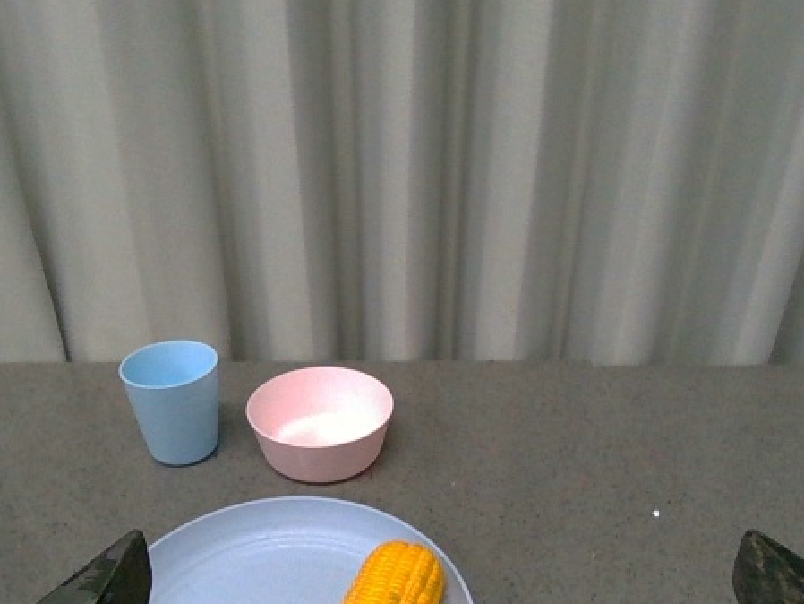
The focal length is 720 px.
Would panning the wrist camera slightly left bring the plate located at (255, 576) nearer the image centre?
yes
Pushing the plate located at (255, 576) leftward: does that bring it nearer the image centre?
no
